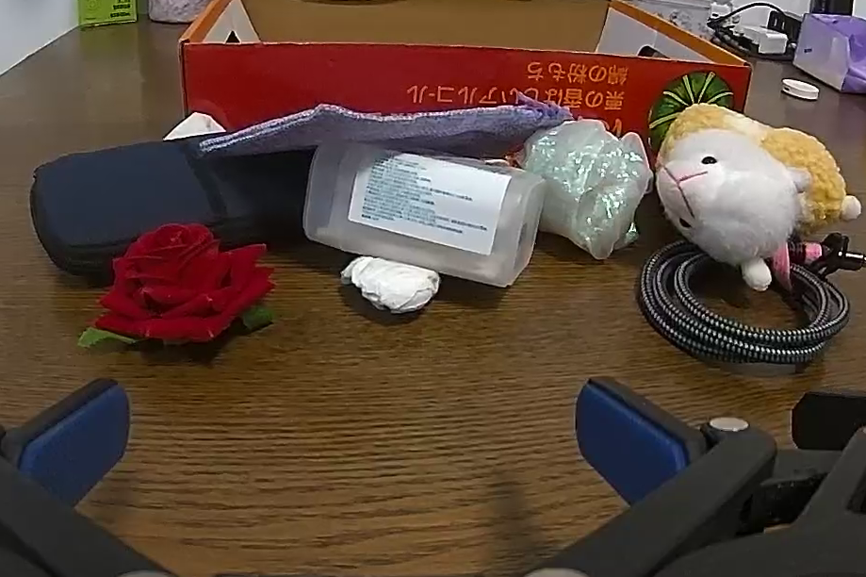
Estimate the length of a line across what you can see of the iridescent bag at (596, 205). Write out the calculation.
Actual size ≈ 6.1 cm
Edges: (571, 121), (611, 252)
Size in the image = √((611 - 571)² + (252 - 121)²) = 137 px
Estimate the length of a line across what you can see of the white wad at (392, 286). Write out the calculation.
Actual size ≈ 3.6 cm
Edges: (340, 275), (433, 296)
Size in the image = √((433 - 340)² + (296 - 275)²) = 95 px
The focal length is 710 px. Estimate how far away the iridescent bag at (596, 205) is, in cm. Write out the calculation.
Distance from the camera = focal length · actual size / size in the image = 710 · 6.1 / 137 = 31.6 cm
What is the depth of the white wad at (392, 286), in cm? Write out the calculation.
Distance from the camera = focal length · actual size / size in the image = 710 · 3.6 / 95 = 26.9 cm
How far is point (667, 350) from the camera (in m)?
0.248
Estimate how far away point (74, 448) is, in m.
0.117
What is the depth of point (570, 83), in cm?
36.9
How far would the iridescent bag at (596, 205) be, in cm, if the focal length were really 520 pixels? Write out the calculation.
Distance from the camera = focal length · actual size / size in the image = 520 · 6.1 / 137 = 23.2 cm
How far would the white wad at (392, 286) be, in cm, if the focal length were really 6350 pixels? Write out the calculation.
Distance from the camera = focal length · actual size / size in the image = 6350 · 3.6 / 95 = 240.6 cm
